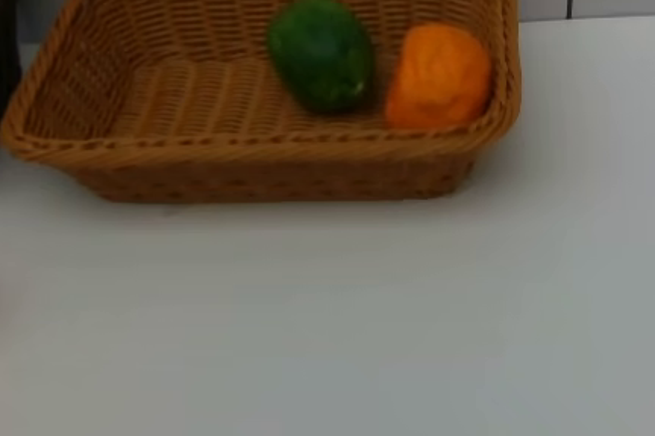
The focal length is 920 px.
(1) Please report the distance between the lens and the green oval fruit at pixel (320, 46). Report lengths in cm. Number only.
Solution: 59.9
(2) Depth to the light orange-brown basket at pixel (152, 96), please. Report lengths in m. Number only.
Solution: 0.666
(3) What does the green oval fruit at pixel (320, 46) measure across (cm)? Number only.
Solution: 6.4
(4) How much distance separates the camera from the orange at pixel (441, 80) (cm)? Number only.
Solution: 55.7
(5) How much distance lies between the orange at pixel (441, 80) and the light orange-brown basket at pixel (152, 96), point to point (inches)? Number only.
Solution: 9.0
